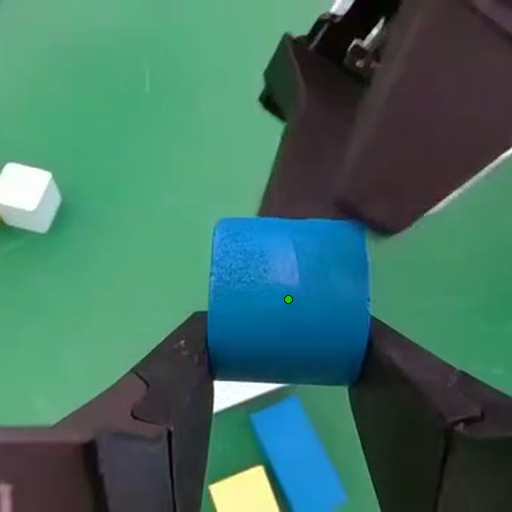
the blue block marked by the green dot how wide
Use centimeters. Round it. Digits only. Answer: 3
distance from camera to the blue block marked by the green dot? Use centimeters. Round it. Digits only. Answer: 9
